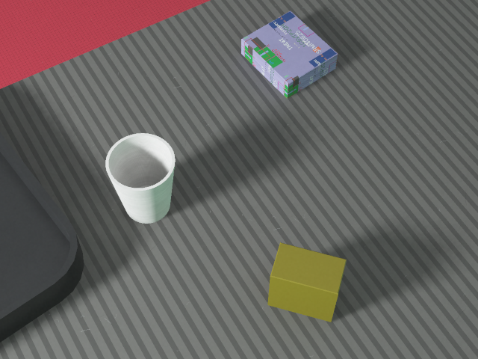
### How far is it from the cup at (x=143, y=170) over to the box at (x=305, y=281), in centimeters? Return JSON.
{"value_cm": 22.3}

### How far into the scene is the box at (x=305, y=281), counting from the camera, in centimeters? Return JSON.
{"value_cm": 73.9}

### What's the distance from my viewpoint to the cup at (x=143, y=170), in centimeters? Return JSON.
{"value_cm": 85.0}

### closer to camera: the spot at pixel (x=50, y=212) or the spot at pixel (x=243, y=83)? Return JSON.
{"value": "spot at pixel (x=50, y=212)"}

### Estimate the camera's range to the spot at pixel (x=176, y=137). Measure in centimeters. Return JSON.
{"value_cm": 90.9}

